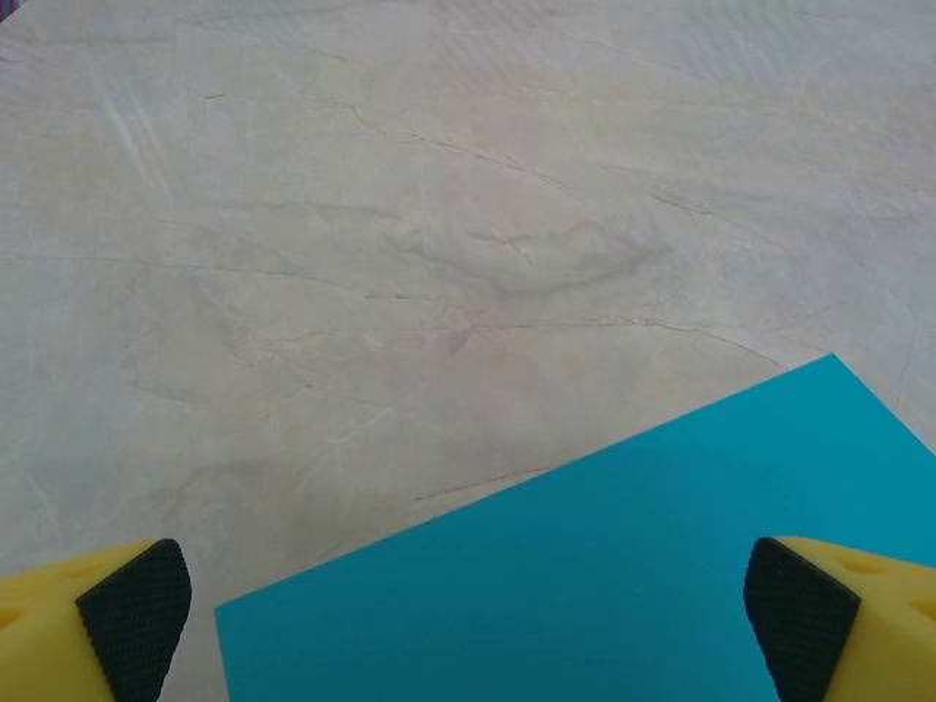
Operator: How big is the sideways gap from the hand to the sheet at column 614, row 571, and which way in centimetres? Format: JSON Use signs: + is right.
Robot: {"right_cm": 3.7}
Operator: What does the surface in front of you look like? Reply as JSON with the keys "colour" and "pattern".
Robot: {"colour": "light grey-beige", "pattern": "marble-like veins"}
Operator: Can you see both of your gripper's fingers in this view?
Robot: Yes, one finger is visible at the lower left and the other at the lower right.
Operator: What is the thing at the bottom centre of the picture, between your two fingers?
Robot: It is a flat, plain sheet with straight edges, seen only in part.
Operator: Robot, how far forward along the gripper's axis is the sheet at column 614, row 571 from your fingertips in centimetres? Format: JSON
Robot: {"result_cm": 3.4}
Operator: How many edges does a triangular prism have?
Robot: Nine edges
